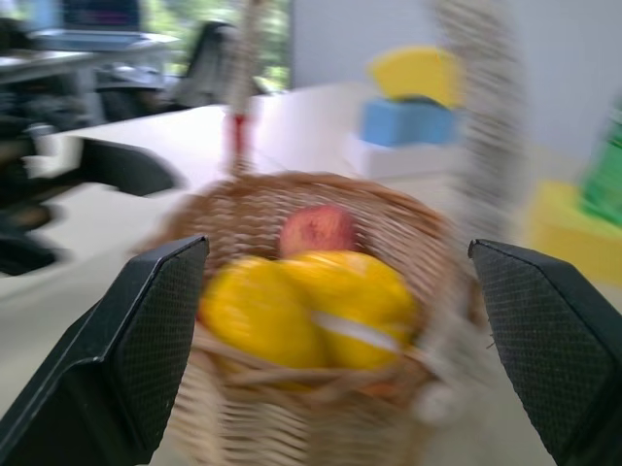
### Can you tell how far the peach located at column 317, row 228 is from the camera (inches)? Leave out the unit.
10.4

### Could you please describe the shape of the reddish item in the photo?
The reddish item has a rounded shape.

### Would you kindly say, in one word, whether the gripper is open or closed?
Open

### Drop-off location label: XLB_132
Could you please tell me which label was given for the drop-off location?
XLB_132

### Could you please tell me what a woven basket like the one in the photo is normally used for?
It is normally used for holding and carrying things.

